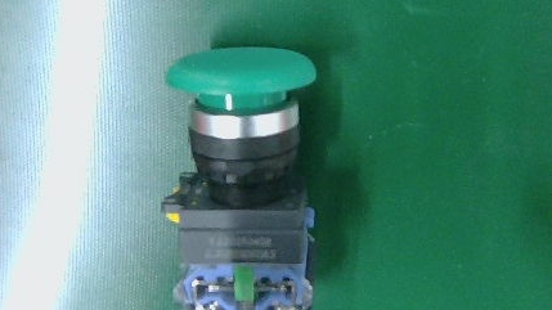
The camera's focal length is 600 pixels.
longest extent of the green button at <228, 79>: 3.8 centimetres
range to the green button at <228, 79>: 14.7 centimetres
